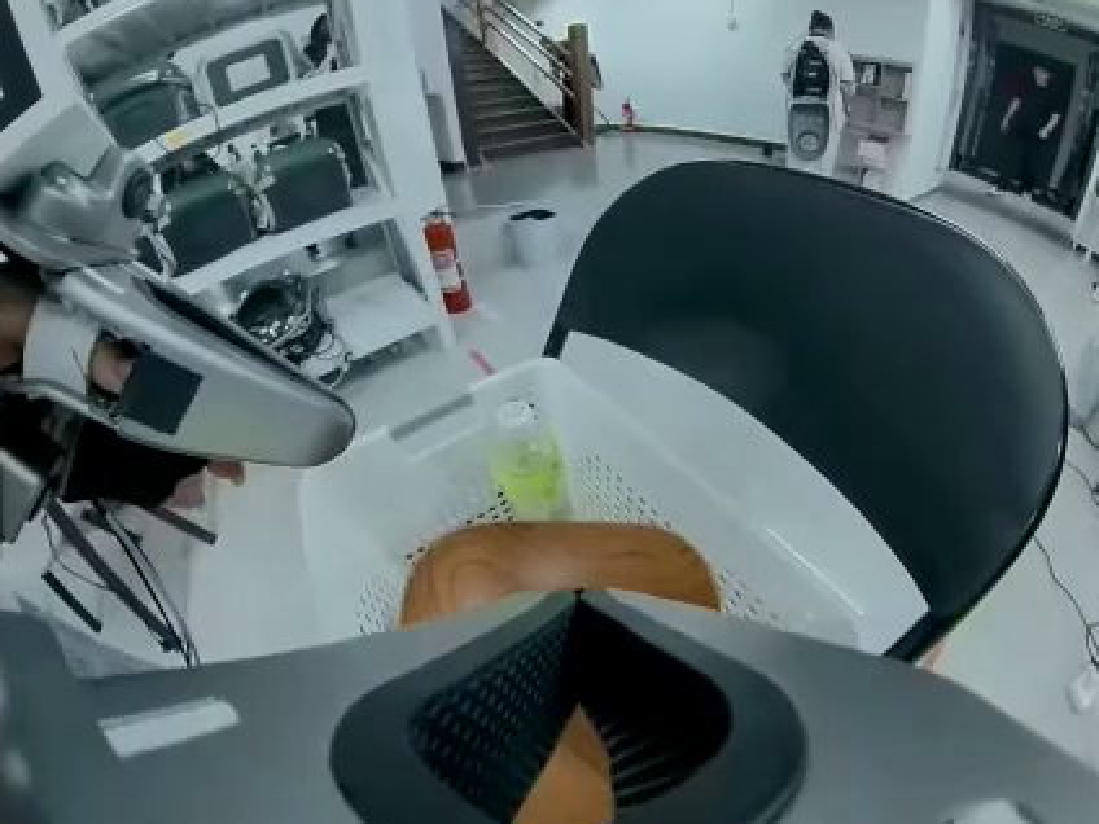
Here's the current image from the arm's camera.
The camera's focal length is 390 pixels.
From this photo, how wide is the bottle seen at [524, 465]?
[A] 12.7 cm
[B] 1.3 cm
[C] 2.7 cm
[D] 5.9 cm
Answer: D
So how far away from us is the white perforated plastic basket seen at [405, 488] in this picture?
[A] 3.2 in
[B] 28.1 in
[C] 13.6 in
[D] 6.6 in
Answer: C
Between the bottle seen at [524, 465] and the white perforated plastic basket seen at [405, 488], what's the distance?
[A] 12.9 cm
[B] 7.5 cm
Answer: A
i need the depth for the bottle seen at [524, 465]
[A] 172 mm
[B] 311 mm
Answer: B
